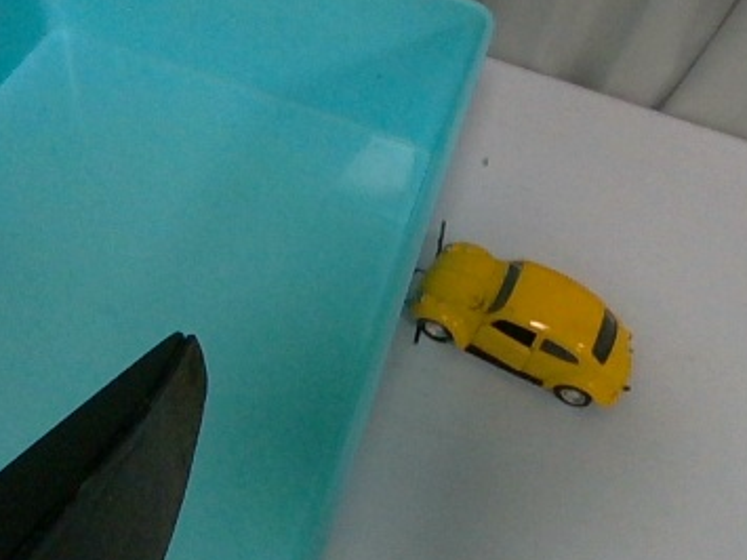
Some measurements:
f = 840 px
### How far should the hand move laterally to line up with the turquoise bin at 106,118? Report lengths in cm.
19.1 centimetres left

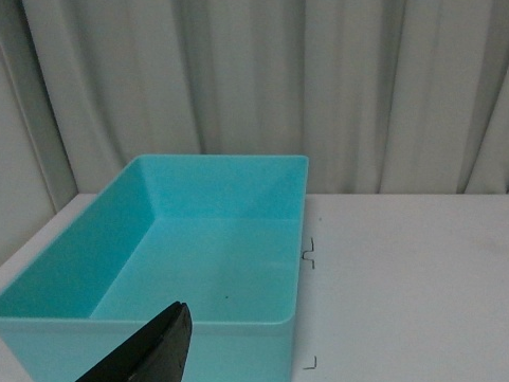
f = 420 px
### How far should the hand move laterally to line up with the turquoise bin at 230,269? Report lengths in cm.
11.6 centimetres left

